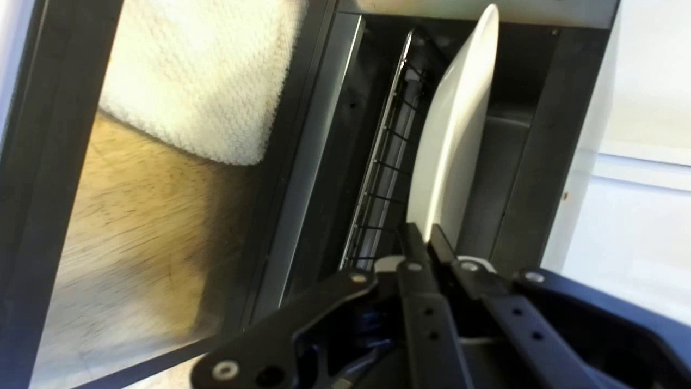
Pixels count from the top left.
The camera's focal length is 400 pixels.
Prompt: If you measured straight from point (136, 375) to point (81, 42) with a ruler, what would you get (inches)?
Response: Approx. 7.1 in.

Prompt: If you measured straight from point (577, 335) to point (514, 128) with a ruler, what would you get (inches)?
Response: Approx. 14.2 in.

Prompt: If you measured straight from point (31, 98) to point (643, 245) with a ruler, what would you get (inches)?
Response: Approx. 51.3 in.

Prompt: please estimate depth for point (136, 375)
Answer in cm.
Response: Approx. 22.9 cm.

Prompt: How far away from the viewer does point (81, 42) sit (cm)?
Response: Approx. 14.7 cm.

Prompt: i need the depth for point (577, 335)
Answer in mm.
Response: Approx. 107 mm.

